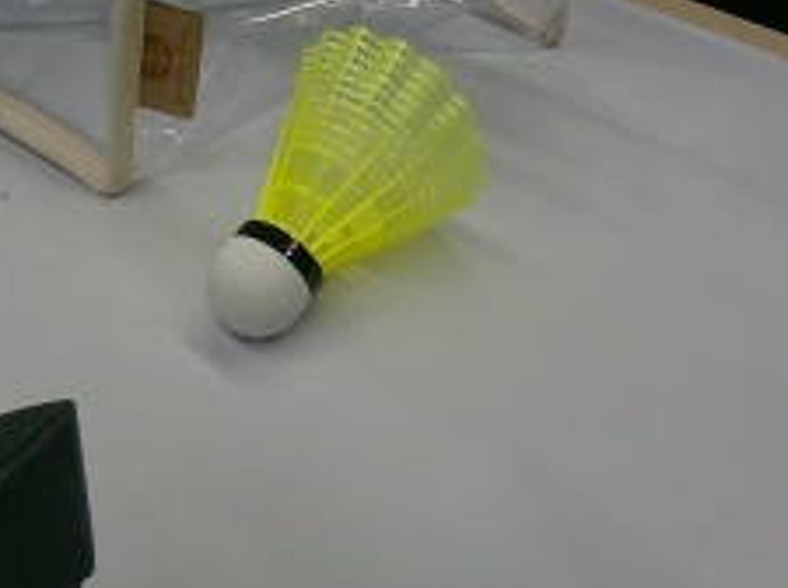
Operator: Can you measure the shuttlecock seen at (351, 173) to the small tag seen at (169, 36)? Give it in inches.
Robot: About 3.0 inches
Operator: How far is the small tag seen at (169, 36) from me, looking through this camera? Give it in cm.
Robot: About 22.3 centimetres
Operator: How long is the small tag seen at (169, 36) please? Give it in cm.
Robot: About 3.0 centimetres
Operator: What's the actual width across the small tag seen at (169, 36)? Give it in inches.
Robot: About 0.7 inches
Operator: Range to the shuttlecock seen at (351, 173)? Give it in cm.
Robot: About 19.7 centimetres
